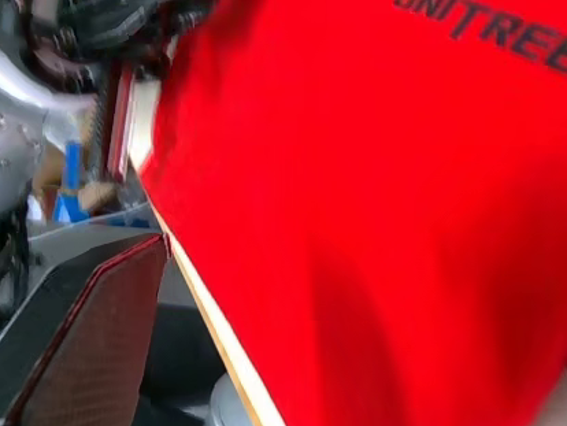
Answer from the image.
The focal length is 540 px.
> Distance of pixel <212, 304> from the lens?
Somewhere near 18.5 cm.
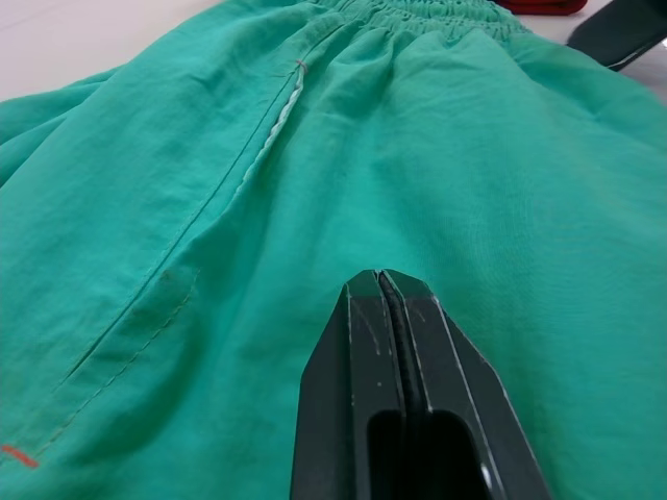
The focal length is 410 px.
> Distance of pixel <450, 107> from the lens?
Somewhere near 12.4 cm.
